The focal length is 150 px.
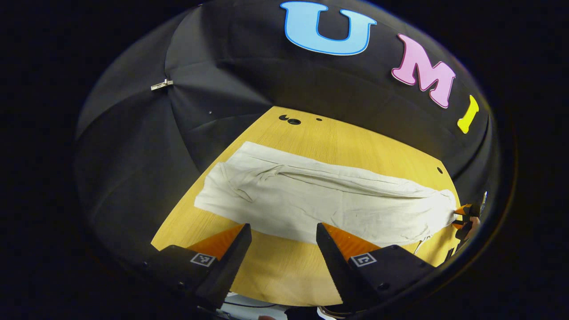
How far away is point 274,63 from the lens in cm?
40.8

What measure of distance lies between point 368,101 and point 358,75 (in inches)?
4.94

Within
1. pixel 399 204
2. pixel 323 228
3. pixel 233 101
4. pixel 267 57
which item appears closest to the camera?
pixel 323 228

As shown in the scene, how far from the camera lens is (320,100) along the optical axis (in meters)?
0.521

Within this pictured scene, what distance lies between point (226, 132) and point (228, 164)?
0.396 meters

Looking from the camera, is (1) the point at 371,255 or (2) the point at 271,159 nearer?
(1) the point at 371,255

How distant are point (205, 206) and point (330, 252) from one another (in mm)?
237

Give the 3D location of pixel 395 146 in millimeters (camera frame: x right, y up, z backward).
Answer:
(514, 85, -505)

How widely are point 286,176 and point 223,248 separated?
0.240 meters

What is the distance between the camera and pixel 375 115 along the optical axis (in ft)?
1.555

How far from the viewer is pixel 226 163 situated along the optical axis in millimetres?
330

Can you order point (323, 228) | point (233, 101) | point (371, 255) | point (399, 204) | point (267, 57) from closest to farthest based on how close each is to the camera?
1. point (371, 255)
2. point (323, 228)
3. point (399, 204)
4. point (267, 57)
5. point (233, 101)

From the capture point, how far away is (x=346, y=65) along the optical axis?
0.344 meters

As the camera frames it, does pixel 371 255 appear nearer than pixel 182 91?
Yes

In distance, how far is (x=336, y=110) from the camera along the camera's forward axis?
53.8 cm

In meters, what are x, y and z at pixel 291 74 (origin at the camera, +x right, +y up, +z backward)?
(0.027, 0.381, -0.444)

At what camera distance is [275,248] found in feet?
0.631

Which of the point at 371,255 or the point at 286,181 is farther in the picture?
the point at 286,181

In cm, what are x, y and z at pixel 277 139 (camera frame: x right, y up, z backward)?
(-2.2, 8.1, -43.3)

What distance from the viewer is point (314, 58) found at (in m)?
0.362

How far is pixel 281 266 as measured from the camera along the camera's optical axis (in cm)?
16.7

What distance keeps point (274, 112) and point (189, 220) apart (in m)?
0.575

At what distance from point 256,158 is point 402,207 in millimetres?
402
